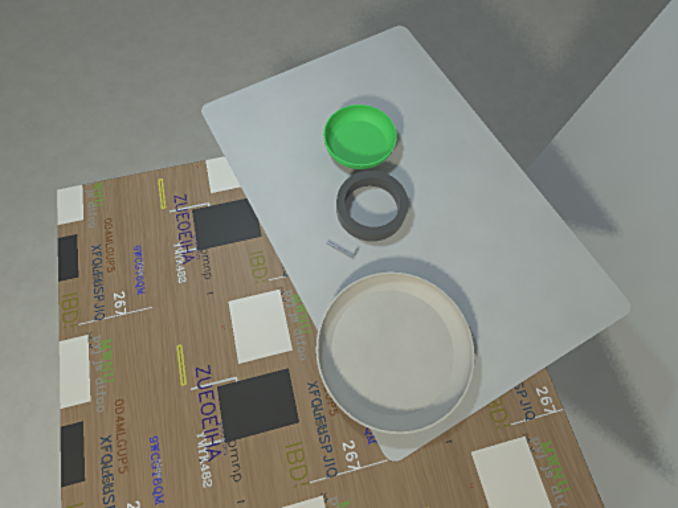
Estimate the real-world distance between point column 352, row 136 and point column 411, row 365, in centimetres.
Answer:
approximately 34.1 centimeters
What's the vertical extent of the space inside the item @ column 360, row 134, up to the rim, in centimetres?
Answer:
approximately 2.2 centimeters
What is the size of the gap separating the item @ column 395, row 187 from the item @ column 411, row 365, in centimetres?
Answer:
approximately 5.3 centimeters
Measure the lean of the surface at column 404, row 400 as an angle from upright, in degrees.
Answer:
approximately 90°
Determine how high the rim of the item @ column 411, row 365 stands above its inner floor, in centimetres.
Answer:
approximately 2.1 centimeters
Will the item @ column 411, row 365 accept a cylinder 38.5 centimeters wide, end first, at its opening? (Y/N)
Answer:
N
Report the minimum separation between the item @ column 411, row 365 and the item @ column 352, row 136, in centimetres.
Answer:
approximately 15.7 centimeters
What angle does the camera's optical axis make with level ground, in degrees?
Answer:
approximately 70°
